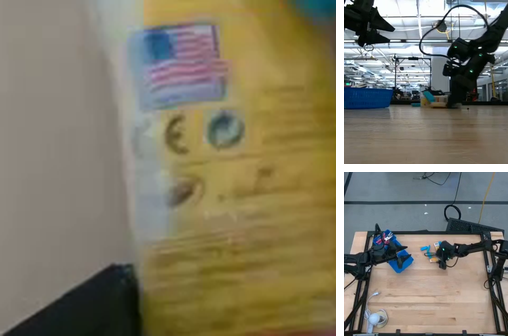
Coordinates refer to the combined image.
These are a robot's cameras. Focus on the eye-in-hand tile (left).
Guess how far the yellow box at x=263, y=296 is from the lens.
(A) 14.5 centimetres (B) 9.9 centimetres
(B) 9.9 centimetres
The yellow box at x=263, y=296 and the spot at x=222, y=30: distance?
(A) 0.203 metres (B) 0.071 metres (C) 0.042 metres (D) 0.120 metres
(C) 0.042 metres
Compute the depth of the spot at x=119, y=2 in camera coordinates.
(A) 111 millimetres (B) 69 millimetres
(A) 111 millimetres
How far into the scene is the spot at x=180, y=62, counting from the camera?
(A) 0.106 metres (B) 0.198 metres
(A) 0.106 metres
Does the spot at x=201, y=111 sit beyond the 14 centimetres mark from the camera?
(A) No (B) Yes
(A) No
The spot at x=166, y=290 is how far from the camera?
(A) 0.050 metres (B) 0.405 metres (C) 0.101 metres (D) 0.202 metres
(C) 0.101 metres
